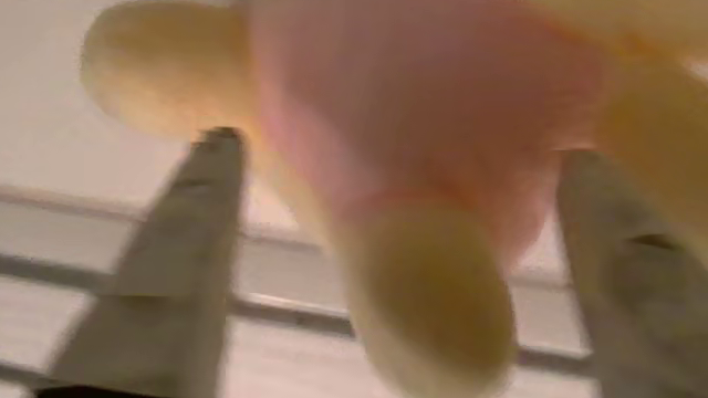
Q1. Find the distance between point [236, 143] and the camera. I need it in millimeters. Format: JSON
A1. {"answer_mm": 123}

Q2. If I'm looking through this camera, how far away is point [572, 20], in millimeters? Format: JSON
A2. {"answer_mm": 117}

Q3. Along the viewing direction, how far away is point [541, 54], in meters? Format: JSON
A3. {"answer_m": 0.117}

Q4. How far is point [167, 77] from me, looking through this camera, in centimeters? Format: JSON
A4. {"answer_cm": 13.2}

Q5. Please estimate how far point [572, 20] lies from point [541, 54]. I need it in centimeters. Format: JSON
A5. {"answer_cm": 0.7}

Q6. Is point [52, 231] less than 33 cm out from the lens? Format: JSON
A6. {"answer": true}

